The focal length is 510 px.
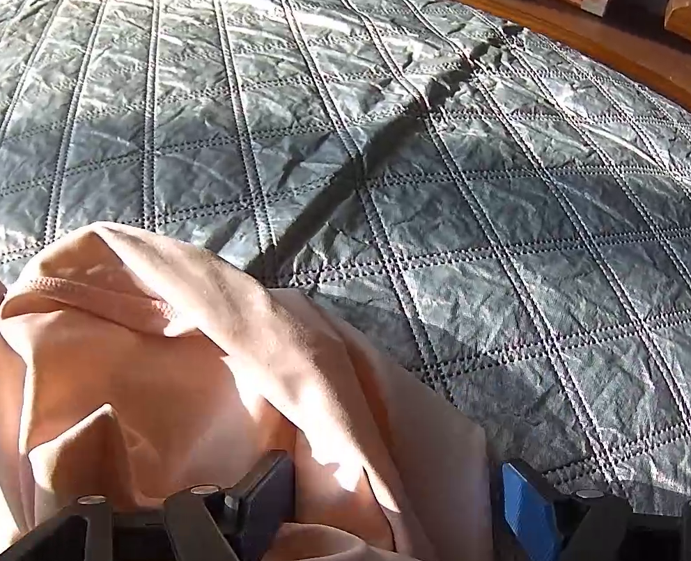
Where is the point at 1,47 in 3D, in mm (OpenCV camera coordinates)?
(-295, -207, 340)

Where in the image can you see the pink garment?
[159,369]

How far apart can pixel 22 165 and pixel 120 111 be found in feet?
0.21

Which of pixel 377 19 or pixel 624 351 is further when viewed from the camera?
pixel 377 19

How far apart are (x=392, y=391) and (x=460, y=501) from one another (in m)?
0.04

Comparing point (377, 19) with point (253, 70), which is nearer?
point (253, 70)

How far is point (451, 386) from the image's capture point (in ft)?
0.59

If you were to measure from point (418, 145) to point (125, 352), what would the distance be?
18.0 centimetres

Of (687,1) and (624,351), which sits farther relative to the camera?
(687,1)

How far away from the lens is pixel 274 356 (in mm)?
139

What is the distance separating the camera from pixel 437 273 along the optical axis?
21.1 centimetres

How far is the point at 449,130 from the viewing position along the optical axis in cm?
27.2

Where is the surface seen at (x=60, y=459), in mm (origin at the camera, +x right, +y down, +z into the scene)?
(-73, 42, 111)

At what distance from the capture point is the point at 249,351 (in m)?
0.14

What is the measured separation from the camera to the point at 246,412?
142 millimetres

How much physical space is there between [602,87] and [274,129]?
23.5 centimetres

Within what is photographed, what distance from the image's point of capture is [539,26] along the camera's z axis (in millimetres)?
724

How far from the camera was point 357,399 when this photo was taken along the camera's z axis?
13.6 centimetres
